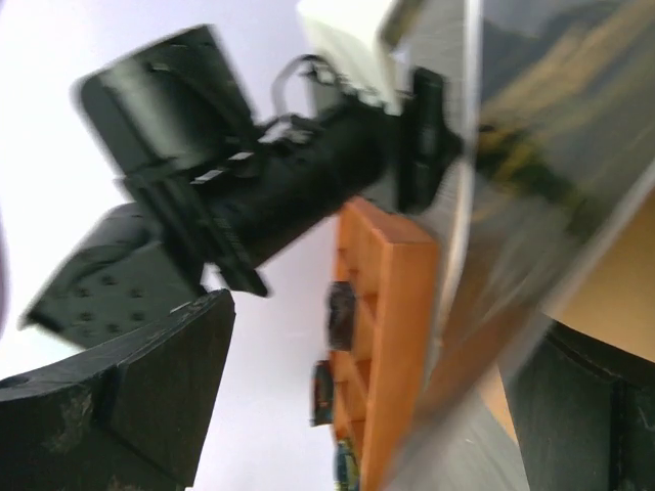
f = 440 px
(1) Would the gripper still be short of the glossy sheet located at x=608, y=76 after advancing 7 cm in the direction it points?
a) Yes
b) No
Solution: a
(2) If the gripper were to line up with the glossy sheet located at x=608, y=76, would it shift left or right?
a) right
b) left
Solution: a
